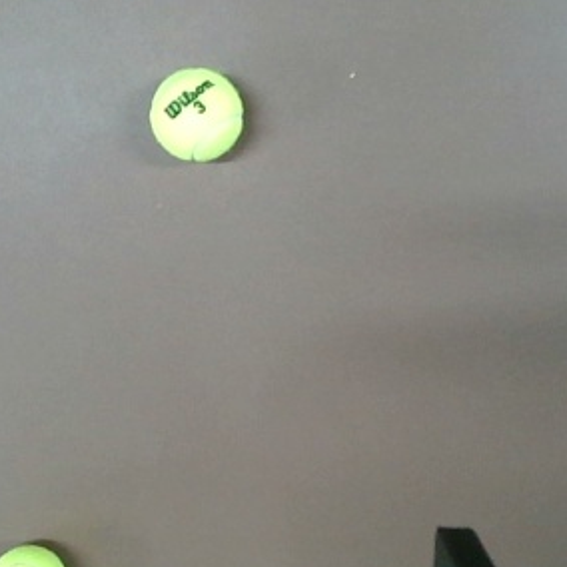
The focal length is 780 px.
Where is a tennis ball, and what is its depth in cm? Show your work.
Position in the image: (198, 110)
Edges: (150, 114), (242, 114)
Apparent size = 242 − 150 = 92 px
True size ≈ 6.6 cm
Depth = focal length × true size / apparent size = 780 × 6.6 / 92 = 56.0 cm
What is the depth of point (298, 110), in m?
0.61
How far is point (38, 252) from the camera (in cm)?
63.7
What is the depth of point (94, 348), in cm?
64.9
